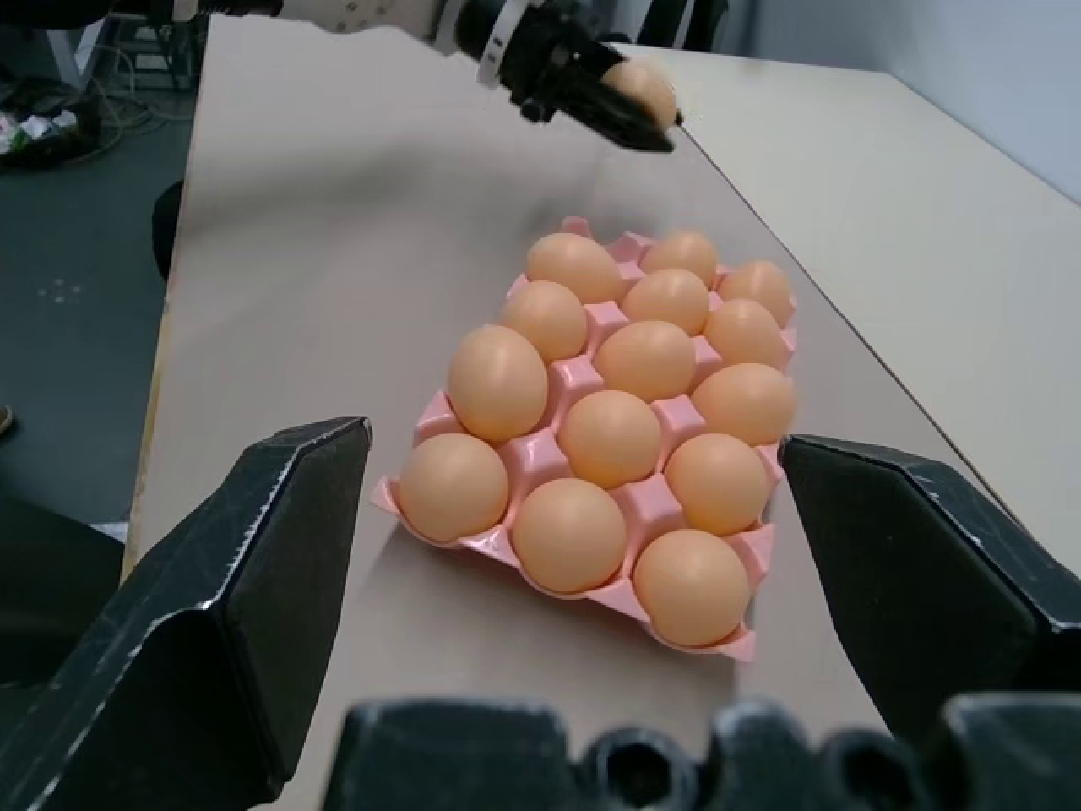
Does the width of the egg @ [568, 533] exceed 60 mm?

no

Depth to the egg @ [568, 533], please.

approx. 220 mm

